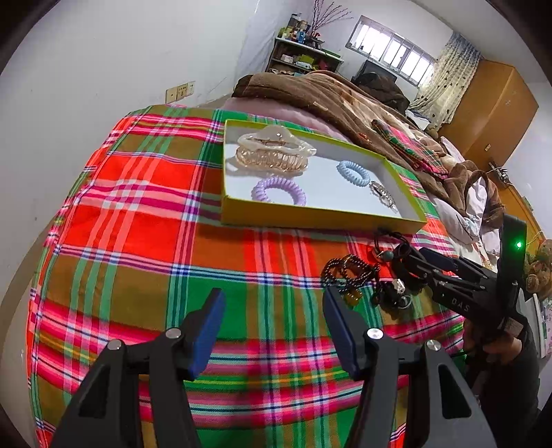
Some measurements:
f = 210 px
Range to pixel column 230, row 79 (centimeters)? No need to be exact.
approximately 130 cm

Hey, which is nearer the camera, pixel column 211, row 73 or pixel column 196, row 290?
pixel column 196, row 290

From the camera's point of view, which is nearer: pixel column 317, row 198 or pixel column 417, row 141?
pixel column 317, row 198

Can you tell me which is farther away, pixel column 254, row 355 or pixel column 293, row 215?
pixel column 293, row 215

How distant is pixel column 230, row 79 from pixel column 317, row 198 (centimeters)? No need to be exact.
approximately 163 cm

